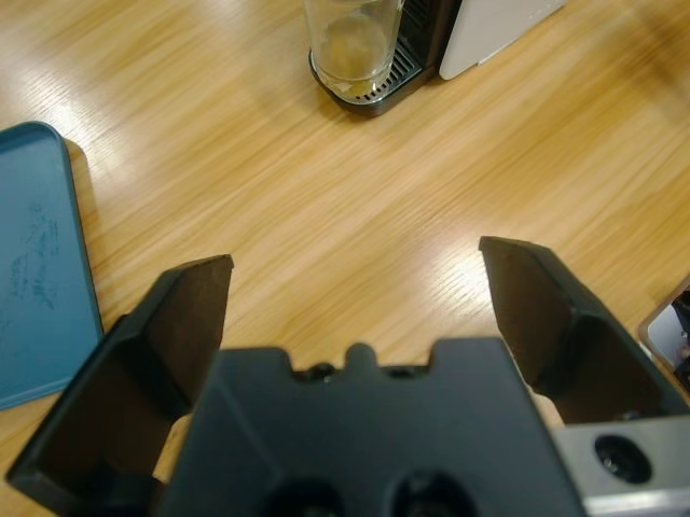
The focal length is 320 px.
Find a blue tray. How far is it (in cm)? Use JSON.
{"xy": [39, 270], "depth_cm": 26.5}
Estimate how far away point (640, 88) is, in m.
0.301
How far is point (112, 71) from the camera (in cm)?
29.6
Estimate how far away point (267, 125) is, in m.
0.290
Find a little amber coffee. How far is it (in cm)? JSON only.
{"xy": [347, 45], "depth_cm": 22.0}
